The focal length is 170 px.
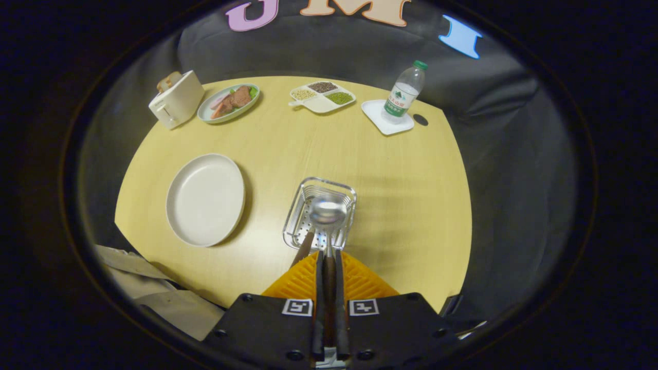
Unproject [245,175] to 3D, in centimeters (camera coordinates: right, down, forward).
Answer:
(-18.4, -3.9, 32.0)

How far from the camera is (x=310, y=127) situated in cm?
38.1

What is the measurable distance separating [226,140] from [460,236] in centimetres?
64.6

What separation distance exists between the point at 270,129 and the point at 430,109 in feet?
1.80

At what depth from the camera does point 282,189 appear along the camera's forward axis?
318 mm

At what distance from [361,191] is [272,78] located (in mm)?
599

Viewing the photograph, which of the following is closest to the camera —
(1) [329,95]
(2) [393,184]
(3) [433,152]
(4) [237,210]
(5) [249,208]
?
(4) [237,210]

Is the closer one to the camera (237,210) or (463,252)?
(237,210)

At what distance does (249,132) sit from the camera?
36.1 cm

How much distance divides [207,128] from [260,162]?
0.825ft

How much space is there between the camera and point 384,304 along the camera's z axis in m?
0.06

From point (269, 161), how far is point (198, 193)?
0.18 metres

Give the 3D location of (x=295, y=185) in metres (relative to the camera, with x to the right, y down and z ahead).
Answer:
(-0.072, -0.014, 0.324)

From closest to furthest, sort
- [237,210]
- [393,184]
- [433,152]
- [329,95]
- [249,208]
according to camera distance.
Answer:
[237,210] < [249,208] < [393,184] < [433,152] < [329,95]

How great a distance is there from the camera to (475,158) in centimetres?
55.8

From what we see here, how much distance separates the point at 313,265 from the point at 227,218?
24.2cm

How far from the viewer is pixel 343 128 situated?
0.39 meters

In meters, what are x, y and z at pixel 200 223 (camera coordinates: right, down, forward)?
(-0.271, 0.075, 0.260)

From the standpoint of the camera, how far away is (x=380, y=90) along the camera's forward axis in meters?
0.49

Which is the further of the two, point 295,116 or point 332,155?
point 295,116

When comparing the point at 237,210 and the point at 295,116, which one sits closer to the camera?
the point at 237,210

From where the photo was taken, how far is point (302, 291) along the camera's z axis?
80mm

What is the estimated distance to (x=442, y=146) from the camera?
40.2 centimetres
